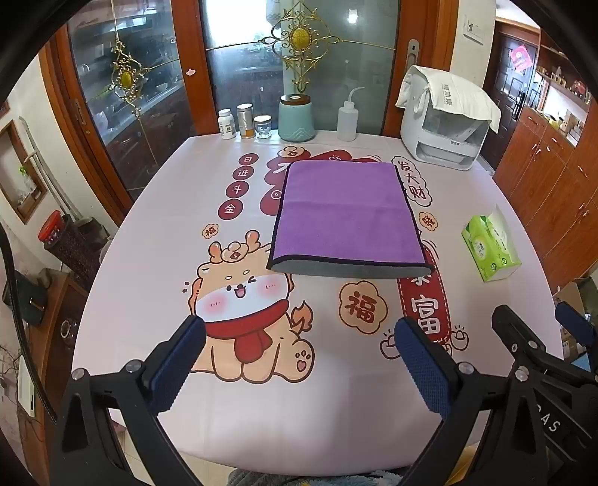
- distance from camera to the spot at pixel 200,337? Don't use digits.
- four inches
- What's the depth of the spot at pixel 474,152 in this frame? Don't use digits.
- twenty inches
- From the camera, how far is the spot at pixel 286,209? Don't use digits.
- eighteen inches
